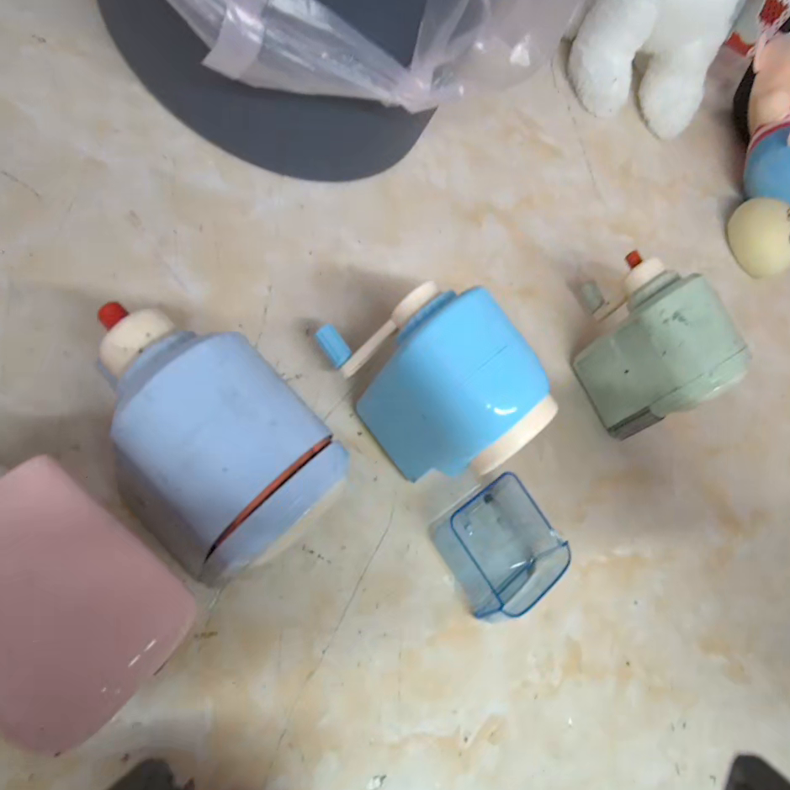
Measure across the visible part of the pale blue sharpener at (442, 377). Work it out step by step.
Actual size ≈ 8.1 cm
Edges: (400, 303), (495, 468)
Size in the image = √((495 - 400)² + (468 - 303)²) = 190 px
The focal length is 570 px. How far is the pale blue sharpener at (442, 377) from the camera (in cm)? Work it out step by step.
Distance = focal length × actual size / size in the image = 570 × 8.1 / 190 = 24.3 cm
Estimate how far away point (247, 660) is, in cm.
23.9
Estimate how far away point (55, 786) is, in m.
0.20
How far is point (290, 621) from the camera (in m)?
0.25
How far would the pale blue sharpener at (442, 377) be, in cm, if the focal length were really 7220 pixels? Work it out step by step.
Distance = focal length × actual size / size in the image = 7220 × 8.1 / 190 = 307.8 cm
